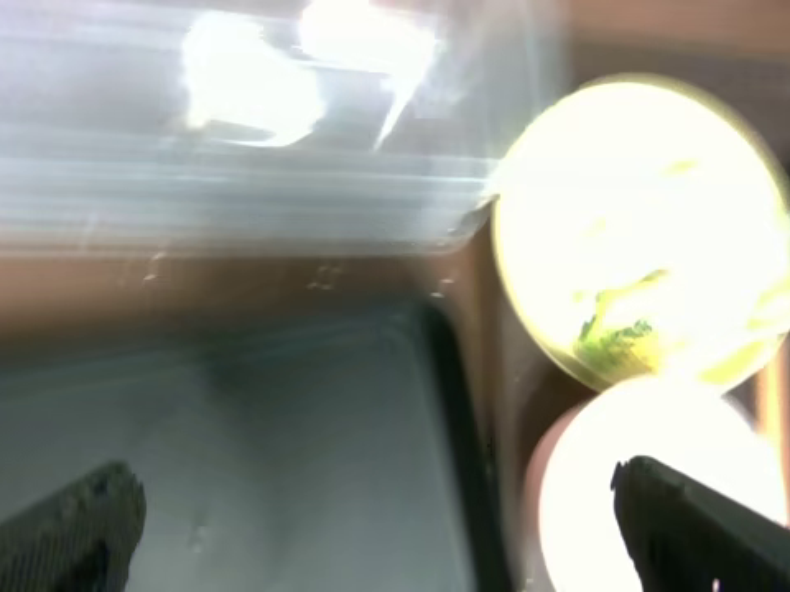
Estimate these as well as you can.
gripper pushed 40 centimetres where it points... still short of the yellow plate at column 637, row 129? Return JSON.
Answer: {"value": false}
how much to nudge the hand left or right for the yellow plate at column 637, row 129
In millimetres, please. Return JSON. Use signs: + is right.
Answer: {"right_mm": 161}
